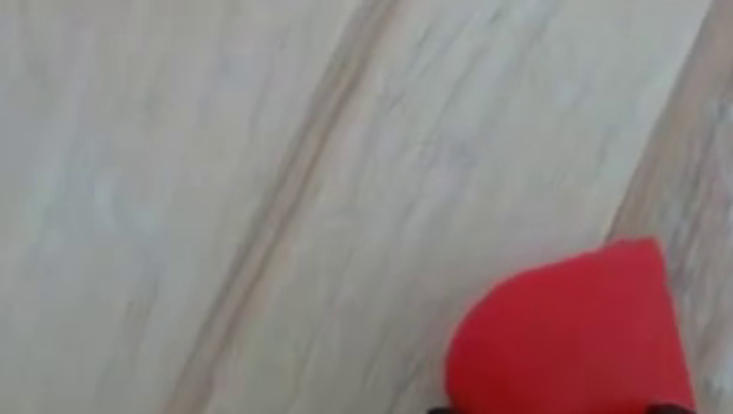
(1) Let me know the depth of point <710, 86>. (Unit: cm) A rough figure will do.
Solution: The depth is 11 centimetres.
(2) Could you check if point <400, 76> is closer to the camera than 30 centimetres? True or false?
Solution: true
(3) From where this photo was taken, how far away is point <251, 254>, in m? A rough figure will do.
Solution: Depth: 0.10 metres.
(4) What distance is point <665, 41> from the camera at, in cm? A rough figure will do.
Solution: Approximately 11 centimetres.
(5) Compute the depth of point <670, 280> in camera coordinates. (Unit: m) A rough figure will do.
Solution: Depth: 0.10 metres.
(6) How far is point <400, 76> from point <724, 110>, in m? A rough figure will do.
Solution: Close to 0.05 metres.
